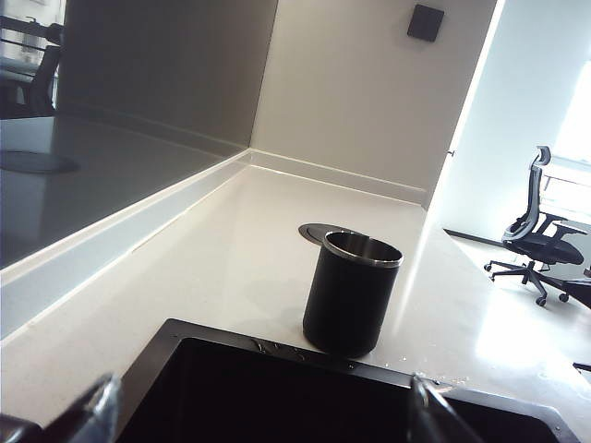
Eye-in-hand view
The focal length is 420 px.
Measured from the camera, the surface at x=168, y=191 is 692 mm away.
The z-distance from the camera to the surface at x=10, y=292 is 347 mm.
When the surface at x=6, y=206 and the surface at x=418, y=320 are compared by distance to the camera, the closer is the surface at x=6, y=206.
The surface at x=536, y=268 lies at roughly 3491 mm from the camera.
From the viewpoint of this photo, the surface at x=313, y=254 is 715 mm away.
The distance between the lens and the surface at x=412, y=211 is 1277 mm.
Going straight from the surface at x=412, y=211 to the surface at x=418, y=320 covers 759 mm.
